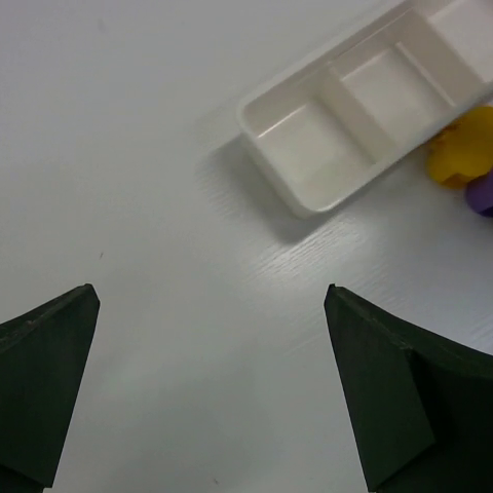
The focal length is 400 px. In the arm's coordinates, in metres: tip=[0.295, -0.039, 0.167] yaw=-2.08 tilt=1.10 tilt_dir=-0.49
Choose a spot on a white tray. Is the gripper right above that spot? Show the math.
White tray: at (328, 125)
Where the gripper would land: (225, 320)
Gap right in the image ≈ 0.087 m
Gap up in the image ≈ 0.158 m
Image right, in the arm's axes = (cos(yaw), sin(yaw)) = (cos(-2.08), sin(-2.08)) = (-0.487, -0.873)
Image up, in the arm's axes = (-sin(yaw), cos(yaw)) = (0.873, -0.487)
Move = gap right · image right + gap up · image up = 0.087 · (-0.487, -0.873) + 0.158 · (0.873, -0.487) = (0.096, -0.153) m
New position = tip + move = (0.295, -0.039) + (0.096, -0.153) = (0.391, -0.192) m
Distance to move = √(0.096² + (-0.153)²) = 0.181 m
Lined up (within 0.02 m)? 0.181 ≥ 0.02, so no
